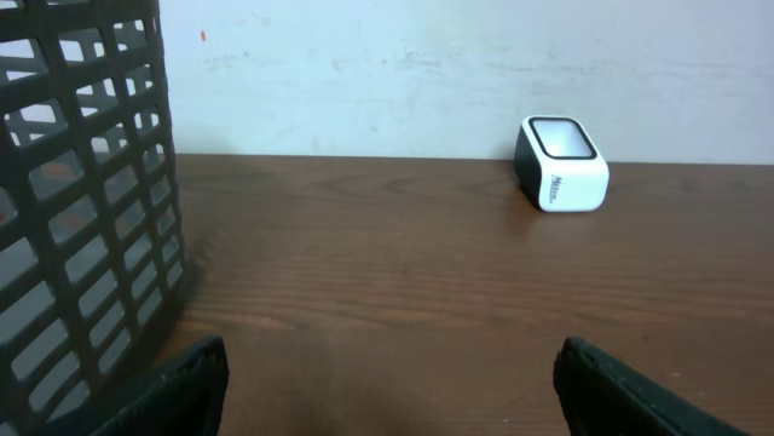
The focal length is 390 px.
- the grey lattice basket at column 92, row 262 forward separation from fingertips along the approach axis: 10 centimetres.
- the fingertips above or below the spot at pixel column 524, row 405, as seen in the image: Above.
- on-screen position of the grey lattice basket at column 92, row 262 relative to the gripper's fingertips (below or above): Above.
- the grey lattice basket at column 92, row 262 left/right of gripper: Left.
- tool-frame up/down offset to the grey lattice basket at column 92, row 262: 4 centimetres down.
